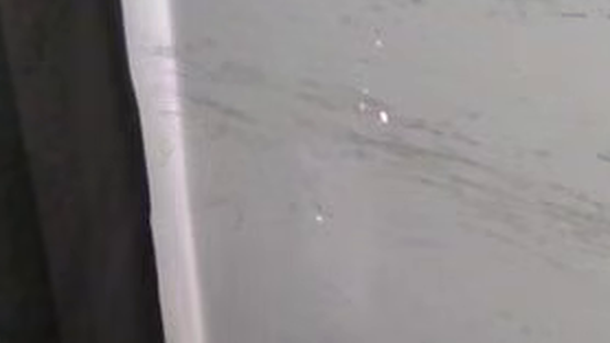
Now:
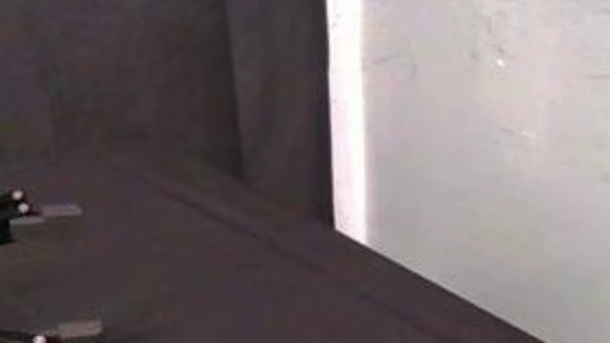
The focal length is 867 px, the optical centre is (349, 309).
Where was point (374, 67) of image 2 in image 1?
[202, 210]
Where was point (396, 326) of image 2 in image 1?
out of view
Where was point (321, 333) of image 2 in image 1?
out of view
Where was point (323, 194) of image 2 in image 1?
out of view
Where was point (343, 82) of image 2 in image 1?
[170, 226]
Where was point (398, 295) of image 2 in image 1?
out of view
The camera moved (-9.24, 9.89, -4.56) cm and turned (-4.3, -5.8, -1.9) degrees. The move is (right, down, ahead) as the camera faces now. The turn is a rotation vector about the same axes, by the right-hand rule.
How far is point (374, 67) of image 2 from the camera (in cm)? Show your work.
In image 1: (202, 210)
Lens distortion: small
Corrected for the turn = (202, 210) rotated by (4.3, 5.8, 1.9) degrees = (294, 142)
Parallax in x = 294 - 374 = -80 px
Pixels from centre = 294 - 349 = -55 px
Depth = (focal length * move right - pixels from centre * move ahead) / parallax = (867 * (-9.24) - (-55) * (-4.56)) / (-80) = (-8011.08 - 250.8) / (-80) = -8261.88 / (-80) = 103.3 cm
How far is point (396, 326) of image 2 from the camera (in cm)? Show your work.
In image 1: out of view, so can't triangulate
Depth by eye: about 56.5 cm
